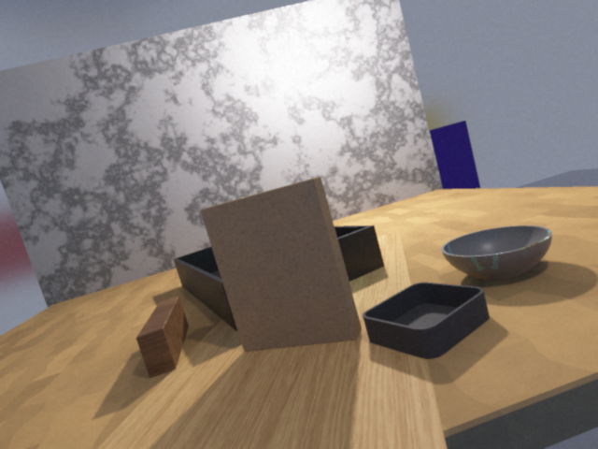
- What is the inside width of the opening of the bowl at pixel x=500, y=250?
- 9.0 cm
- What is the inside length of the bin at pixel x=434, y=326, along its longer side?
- 7.1 cm
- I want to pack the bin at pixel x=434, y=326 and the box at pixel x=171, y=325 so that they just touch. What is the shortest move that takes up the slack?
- 18.1 cm
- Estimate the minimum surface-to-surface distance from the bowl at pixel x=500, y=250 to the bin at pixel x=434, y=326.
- 3.8 cm
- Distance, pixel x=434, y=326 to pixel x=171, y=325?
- 25.7 cm
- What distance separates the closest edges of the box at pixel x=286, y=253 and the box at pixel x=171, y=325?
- 6.6 cm
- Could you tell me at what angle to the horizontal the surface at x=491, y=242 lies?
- 57°
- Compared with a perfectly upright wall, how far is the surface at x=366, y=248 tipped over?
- 0°
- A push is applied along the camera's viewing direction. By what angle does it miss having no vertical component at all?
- 7°
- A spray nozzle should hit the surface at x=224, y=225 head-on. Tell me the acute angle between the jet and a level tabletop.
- 0°
